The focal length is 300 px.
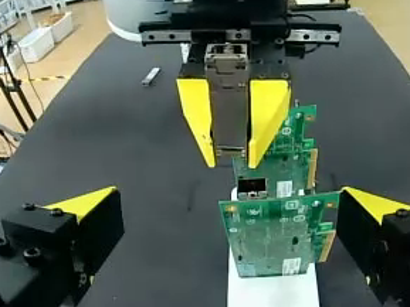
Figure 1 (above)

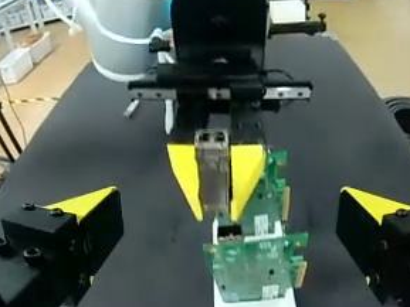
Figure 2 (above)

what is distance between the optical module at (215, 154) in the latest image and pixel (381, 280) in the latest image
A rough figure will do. 8 cm or so.
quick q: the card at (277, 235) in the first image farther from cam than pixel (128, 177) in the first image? no
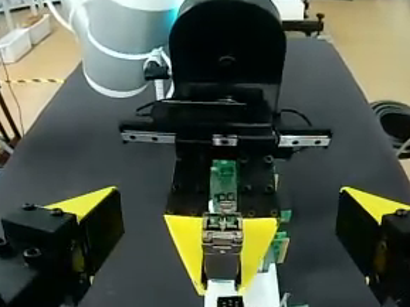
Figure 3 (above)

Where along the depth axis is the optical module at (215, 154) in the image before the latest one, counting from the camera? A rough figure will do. Approximately 12 cm.
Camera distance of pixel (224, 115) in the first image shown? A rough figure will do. I'd say 11 cm.
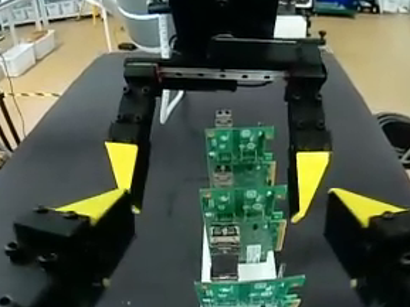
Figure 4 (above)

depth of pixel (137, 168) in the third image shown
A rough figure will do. Roughly 46 cm.
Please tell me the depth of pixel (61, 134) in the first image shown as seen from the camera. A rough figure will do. I'd say 47 cm.
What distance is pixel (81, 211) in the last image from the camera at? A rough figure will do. Close to 9 cm.
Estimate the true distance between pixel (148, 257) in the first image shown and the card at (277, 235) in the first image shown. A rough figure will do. It comes to 17 cm.
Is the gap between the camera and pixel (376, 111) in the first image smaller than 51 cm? yes
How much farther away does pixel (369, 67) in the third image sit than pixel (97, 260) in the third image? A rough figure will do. 184 cm.
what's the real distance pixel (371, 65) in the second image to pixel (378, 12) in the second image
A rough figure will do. The distance is about 134 cm.
